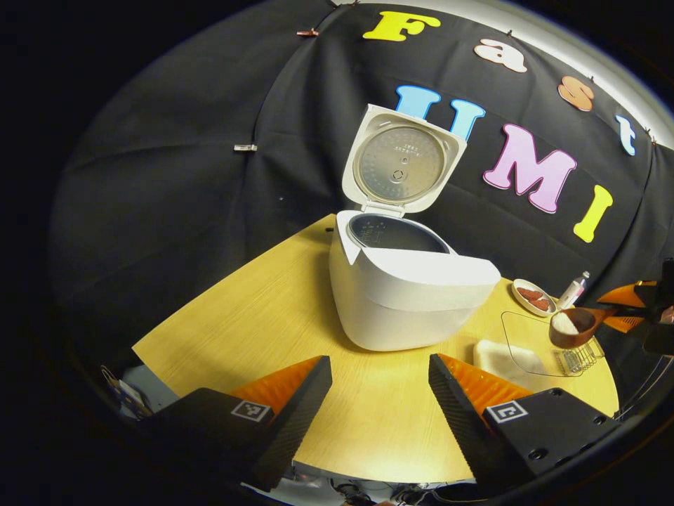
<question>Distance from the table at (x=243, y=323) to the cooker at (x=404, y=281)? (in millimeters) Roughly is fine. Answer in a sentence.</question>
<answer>The cooker at (x=404, y=281) and the table at (x=243, y=323) are 277 millimeters apart.</answer>
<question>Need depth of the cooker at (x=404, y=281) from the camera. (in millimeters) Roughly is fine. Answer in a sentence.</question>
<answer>Looking through the camera, the cooker at (x=404, y=281) is about 229 millimeters away.</answer>
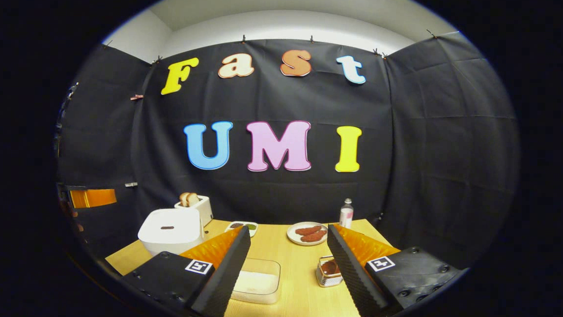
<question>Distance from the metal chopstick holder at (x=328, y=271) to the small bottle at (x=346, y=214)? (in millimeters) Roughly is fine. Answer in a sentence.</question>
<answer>The small bottle at (x=346, y=214) and the metal chopstick holder at (x=328, y=271) are 372 millimeters apart.</answer>
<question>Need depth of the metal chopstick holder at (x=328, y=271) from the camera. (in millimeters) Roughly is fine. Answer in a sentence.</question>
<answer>Looking through the camera, the metal chopstick holder at (x=328, y=271) is about 327 millimeters away.</answer>
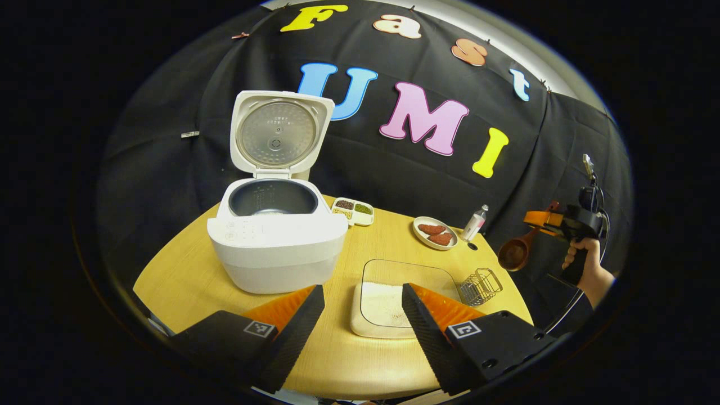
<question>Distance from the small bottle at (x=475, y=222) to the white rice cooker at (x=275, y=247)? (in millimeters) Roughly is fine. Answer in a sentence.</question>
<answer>The white rice cooker at (x=275, y=247) and the small bottle at (x=475, y=222) are 717 millimeters apart.</answer>
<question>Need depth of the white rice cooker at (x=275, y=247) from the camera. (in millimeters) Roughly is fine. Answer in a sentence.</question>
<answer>Looking through the camera, the white rice cooker at (x=275, y=247) is about 215 millimeters away.</answer>
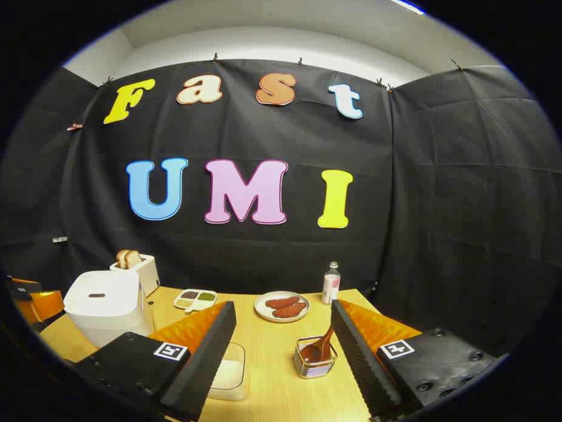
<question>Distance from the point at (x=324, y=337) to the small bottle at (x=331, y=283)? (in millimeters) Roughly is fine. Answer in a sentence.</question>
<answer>The small bottle at (x=331, y=283) and the point at (x=324, y=337) are 319 millimeters apart.</answer>
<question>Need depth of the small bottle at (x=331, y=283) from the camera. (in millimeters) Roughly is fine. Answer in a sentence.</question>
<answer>Looking through the camera, the small bottle at (x=331, y=283) is about 649 millimeters away.</answer>
